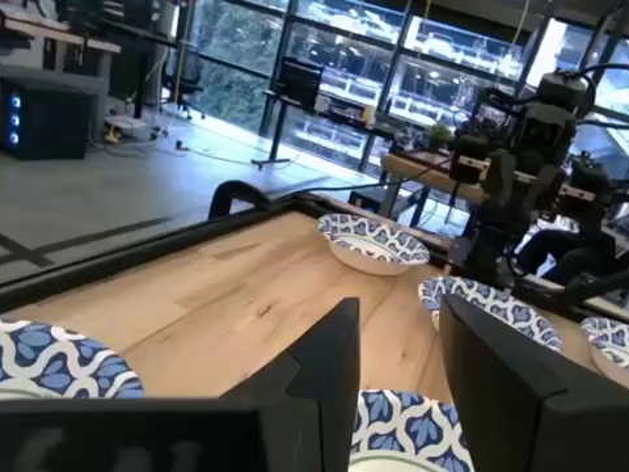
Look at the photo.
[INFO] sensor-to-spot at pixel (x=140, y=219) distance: 268.8cm
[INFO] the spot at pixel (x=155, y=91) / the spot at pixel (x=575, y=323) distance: 473.4cm
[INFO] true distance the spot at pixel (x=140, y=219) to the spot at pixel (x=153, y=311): 244.9cm
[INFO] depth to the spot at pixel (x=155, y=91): 459.0cm
